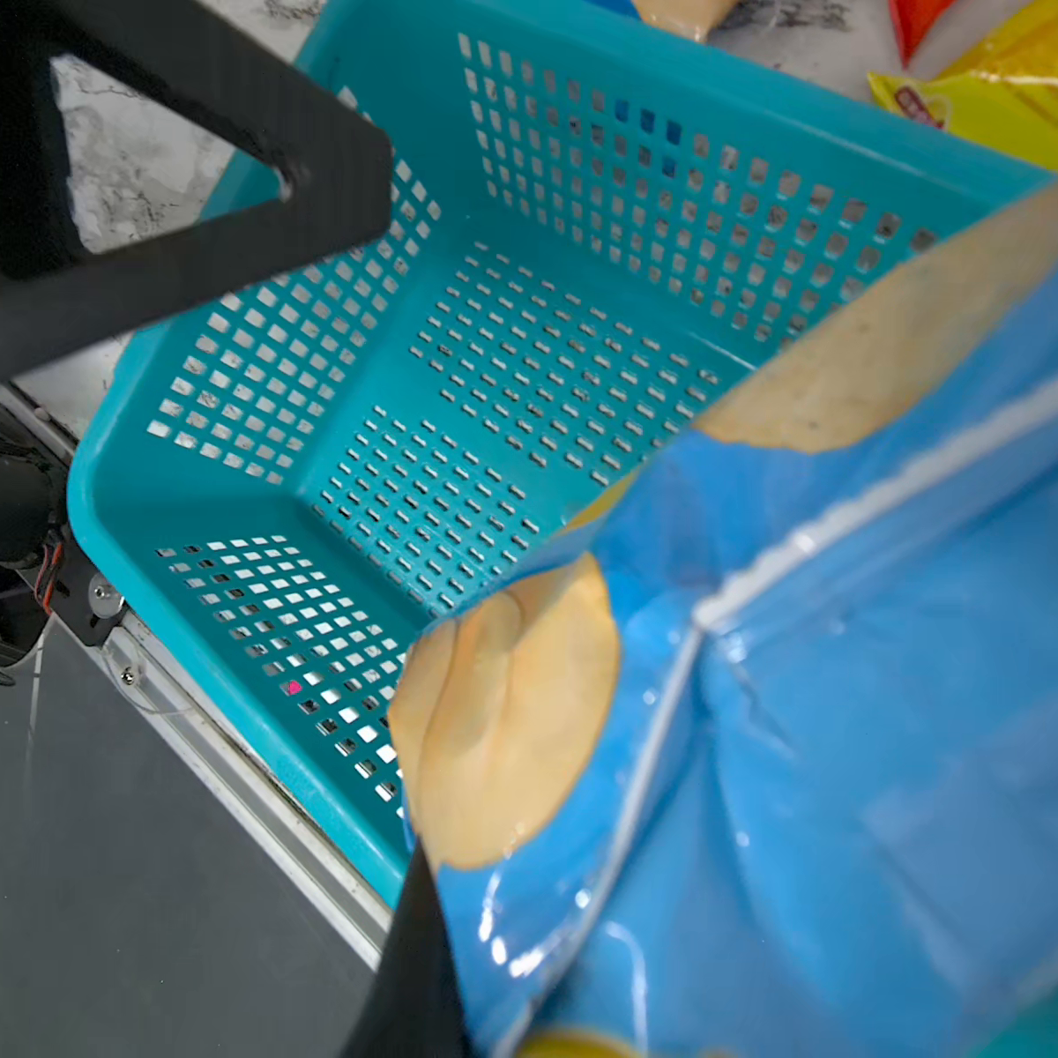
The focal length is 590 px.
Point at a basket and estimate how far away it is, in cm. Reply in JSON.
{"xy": [362, 428], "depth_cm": 32.7}
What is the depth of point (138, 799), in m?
0.351
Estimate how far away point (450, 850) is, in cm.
6.4
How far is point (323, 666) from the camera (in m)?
0.254
